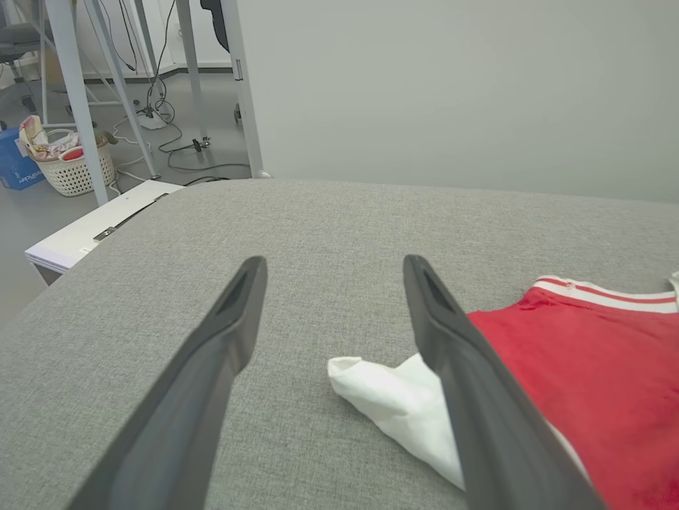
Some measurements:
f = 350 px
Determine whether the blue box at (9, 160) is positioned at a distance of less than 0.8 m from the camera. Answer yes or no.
No
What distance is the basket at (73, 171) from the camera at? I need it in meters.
1.121
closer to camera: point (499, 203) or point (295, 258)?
point (295, 258)
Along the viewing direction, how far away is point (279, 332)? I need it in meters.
0.229
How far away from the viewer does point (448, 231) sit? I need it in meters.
0.312
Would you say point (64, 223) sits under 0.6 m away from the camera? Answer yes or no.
No
